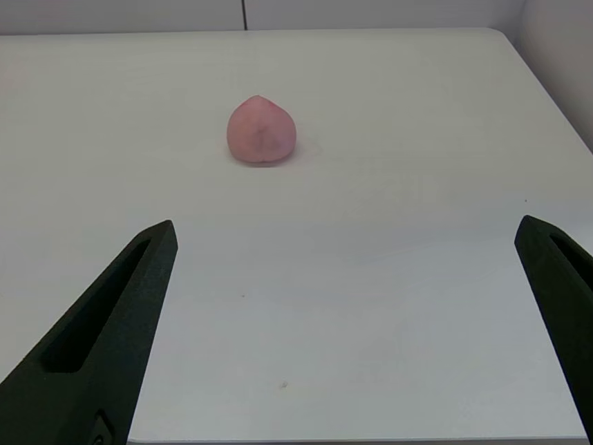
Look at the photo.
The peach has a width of 6.3 centimetres.
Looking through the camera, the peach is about 39.6 centimetres away.
